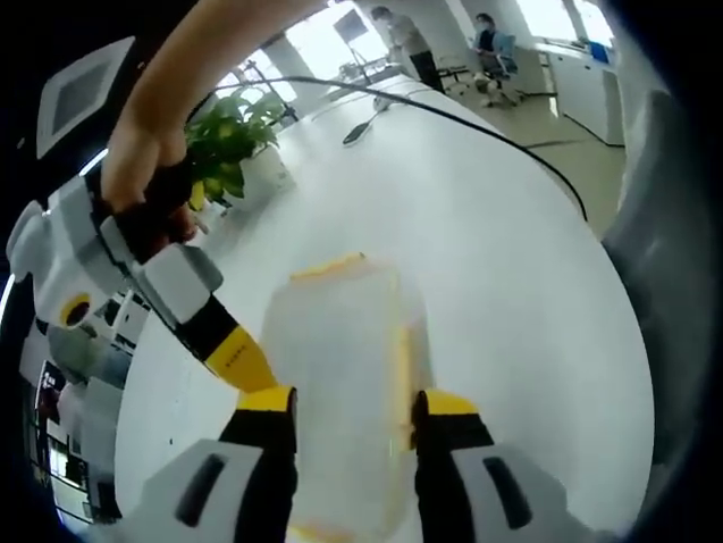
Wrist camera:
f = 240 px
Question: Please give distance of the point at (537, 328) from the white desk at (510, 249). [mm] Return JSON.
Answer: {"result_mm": 81}

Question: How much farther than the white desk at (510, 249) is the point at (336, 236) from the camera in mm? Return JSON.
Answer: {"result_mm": 129}

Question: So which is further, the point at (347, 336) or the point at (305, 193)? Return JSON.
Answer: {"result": "point at (305, 193)"}

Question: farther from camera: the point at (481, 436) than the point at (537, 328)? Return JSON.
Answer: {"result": false}

